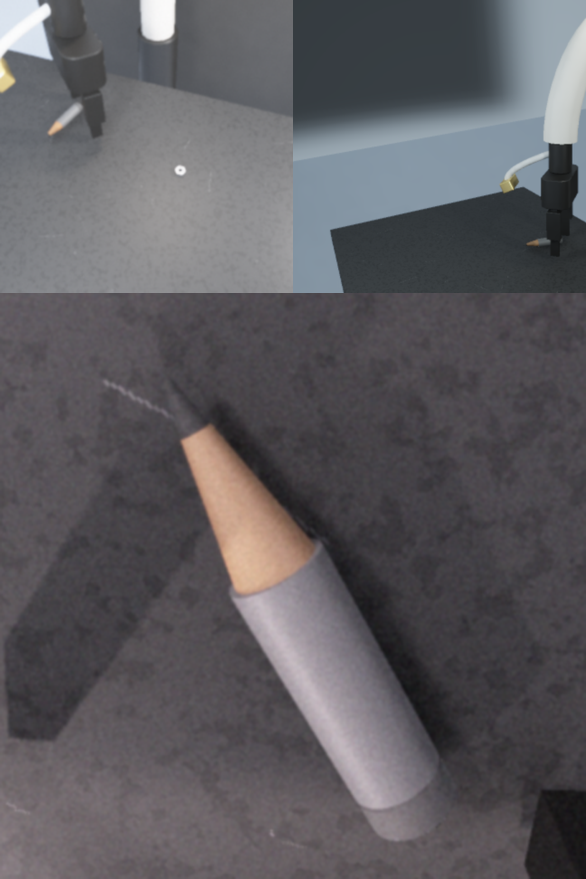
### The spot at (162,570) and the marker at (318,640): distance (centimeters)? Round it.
They're about 3 cm apart.

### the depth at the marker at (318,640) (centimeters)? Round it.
That's 13 cm.

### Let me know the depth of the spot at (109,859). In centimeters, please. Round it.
It's 17 cm away.

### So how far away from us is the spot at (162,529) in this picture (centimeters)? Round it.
Roughly 14 cm from the viewpoint.

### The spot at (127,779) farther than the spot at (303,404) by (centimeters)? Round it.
About 3 cm.

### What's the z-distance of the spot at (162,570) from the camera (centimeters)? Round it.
That's 14 cm.

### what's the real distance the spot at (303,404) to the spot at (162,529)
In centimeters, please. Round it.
Best guess: 3 cm.

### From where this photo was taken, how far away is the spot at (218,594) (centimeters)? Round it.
It's roughly 15 cm from the lens.

